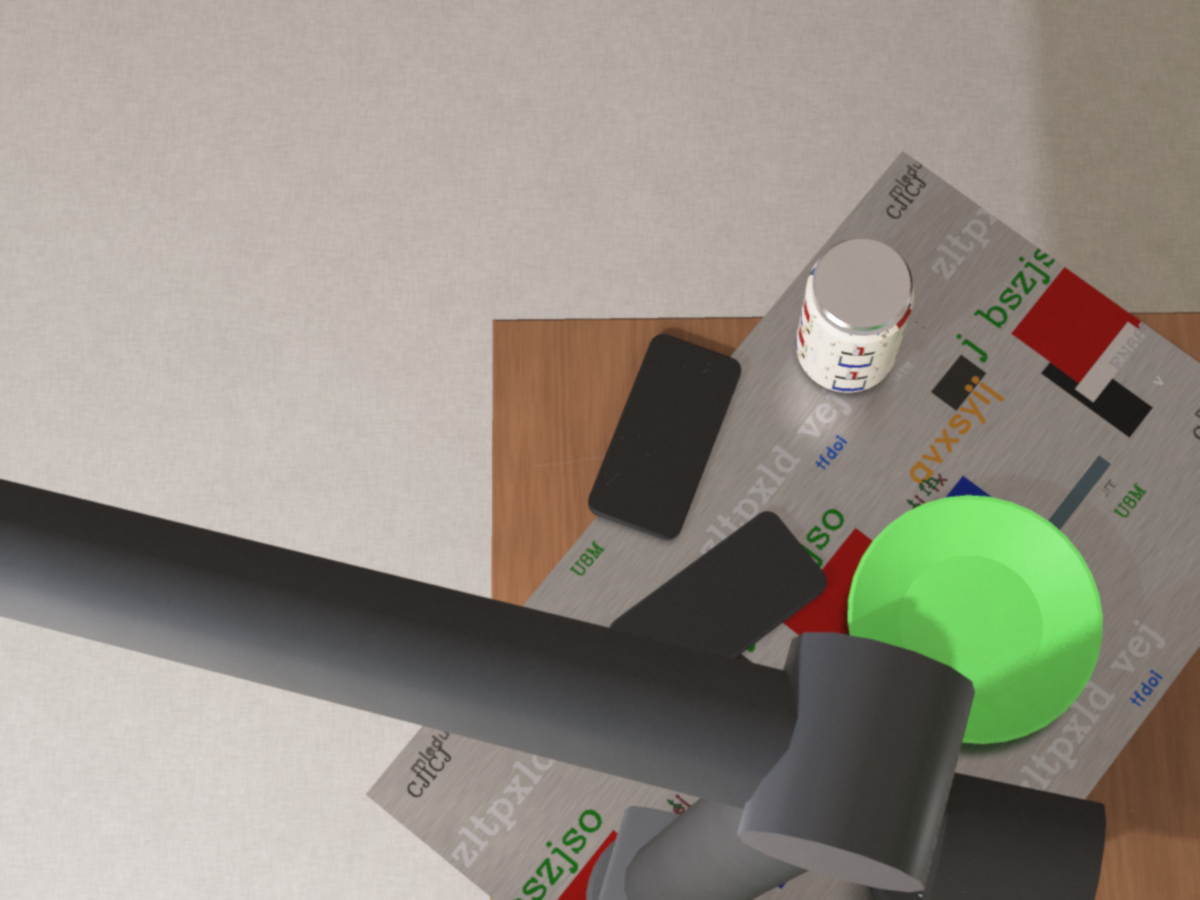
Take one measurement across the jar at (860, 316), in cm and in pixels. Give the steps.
Physical span ≈ 7.6 cm
Edges: (804, 298), (904, 331)
Span in the image = √((904 − 804)² + (331 − 298)²) = 105 px
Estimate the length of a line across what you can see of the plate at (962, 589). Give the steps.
Physical span ≈ 18.4 cm
Edges: (892, 522), (1076, 698)
Span in the image = √((1076 − 892)² + (698 − 522)²) = 255 px
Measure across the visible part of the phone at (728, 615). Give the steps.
Physical span ≈ 7.4 cm
Edges: (691, 564), (750, 645)
Span in the image = √((750 − 691)² + (645 − 564)²) = 100 px
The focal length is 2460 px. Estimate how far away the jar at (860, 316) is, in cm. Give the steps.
Distance from the camera = focal length × physical span / span in the image = 2460 × 7.6 / 105 = 178.1 cm
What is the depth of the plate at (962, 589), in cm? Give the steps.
Distance from the camera = focal length × physical span / span in the image = 2460 × 18.4 / 255 = 177.5 cm
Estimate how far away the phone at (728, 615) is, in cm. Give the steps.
Distance from the camera = focal length × physical span / span in the image = 2460 × 7.4 / 100 = 182.0 cm
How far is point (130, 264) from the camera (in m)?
2.672
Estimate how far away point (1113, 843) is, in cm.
176.6
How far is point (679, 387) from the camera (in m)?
1.861
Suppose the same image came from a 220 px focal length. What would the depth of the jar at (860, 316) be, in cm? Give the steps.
Distance from the camera = focal length × physical span / span in the image = 220 × 7.6 / 105 = 15.9 cm
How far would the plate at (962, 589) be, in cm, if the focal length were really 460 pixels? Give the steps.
Distance from the camera = focal length × physical span / span in the image = 460 × 18.4 / 255 = 33.2 cm
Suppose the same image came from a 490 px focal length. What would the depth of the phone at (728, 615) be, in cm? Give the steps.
Distance from the camera = focal length × physical span / span in the image = 490 × 7.4 / 100 = 36.3 cm
